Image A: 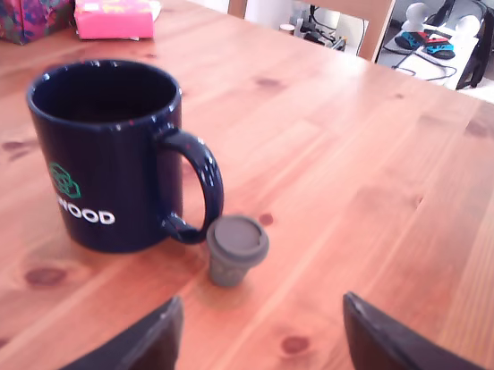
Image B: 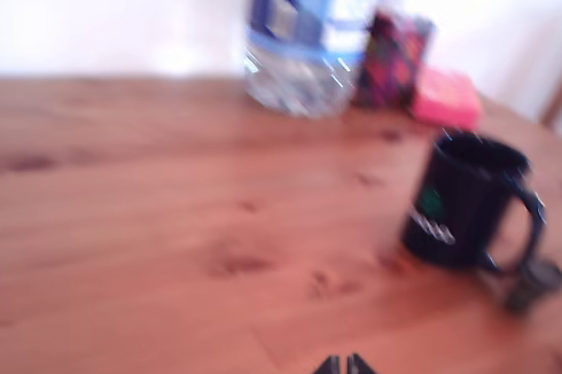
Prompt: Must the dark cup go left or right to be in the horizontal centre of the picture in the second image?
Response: Left

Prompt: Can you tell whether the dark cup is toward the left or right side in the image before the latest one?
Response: Left

